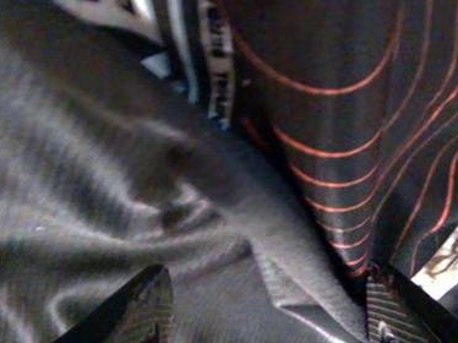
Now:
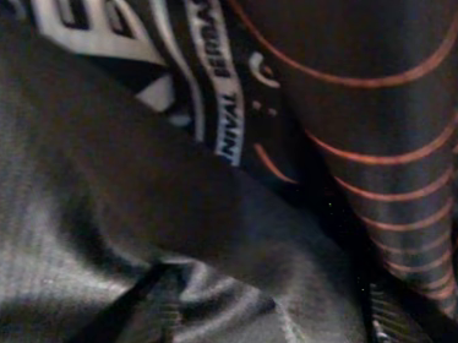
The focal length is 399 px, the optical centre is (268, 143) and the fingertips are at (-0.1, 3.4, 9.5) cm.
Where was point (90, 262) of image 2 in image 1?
[82, 213]
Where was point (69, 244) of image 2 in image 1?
[64, 196]
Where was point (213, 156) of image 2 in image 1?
[205, 119]
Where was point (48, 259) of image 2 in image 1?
[42, 208]
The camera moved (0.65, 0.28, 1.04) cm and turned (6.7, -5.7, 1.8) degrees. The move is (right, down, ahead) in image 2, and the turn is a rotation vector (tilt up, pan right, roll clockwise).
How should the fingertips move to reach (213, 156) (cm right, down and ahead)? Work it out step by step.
Same point in image 1: (205, 119)
Lens distortion: small
Without the rotation = (205, 119) rotated by (-6.7, 5.7, -1.8) degrees = (245, 167)
Shift in x = 245 − 213 = 32 px
Pixels from centre = 245 − 268 = -23 px
Depth = (focal length × move right − pixels from centre × move ahead) / shift = (399 × 0.65 − (-23) × 1.04) / 32 = (259.35 − (-23.92)) / 32 = 283.27 / 32 = 8.9 cm
Right of the camera = (x − centre x) × depth / focal length = (213 − 268) × 8.9 / 399 = -1.2 cm
Down from the camera = (y − centre y) × depth / focal length = (156 − 143) × 8.9 / 399 = 0.3 cm
From the fingertips = (right, down, depth) − fingertips = (-1.2, 0.3, 8.9) − (-0.1, 3.4, 9.5) = (-1.1, -3.1, -0.6) cm
Is that point where the fingertips would close? no
